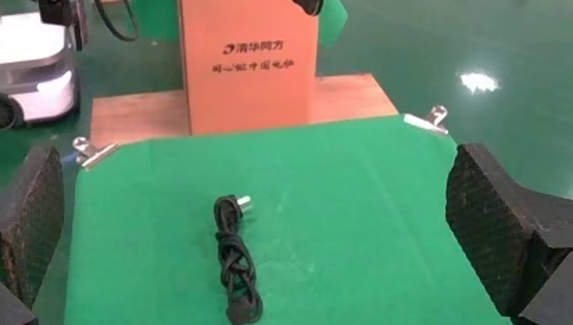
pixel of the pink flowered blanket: Not in this picture.
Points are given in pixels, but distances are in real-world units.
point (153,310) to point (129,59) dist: 80 cm.
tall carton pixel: (249,29)
